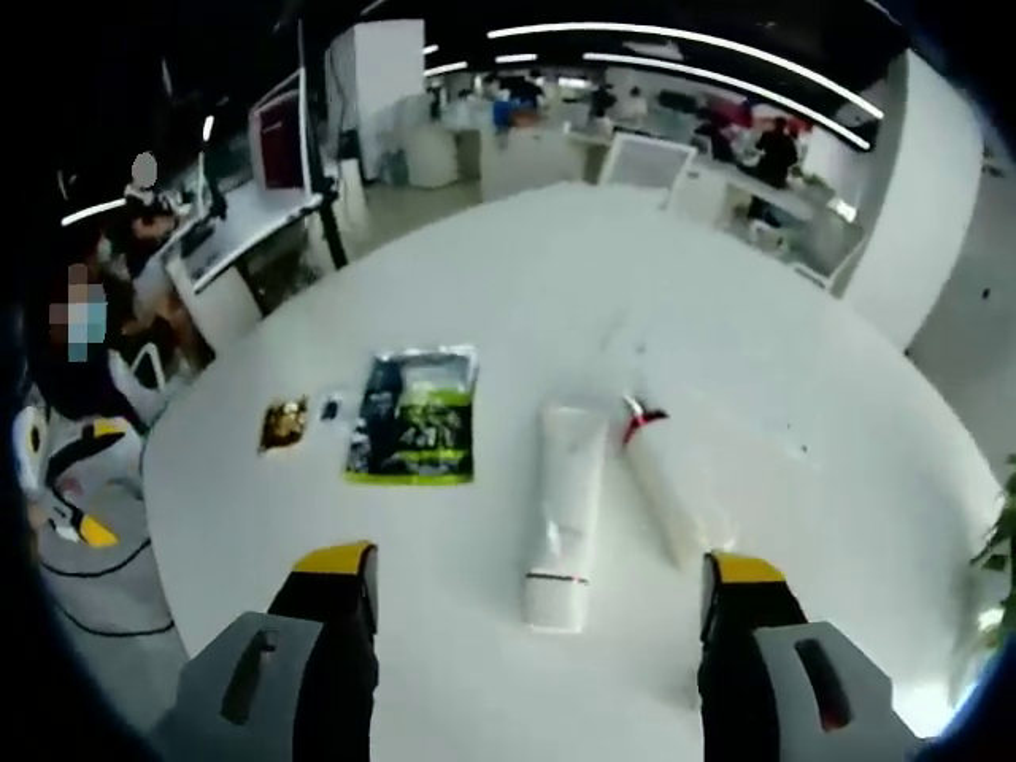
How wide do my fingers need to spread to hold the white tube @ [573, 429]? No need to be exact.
4 centimeters
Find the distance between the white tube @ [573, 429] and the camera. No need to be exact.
30 centimeters
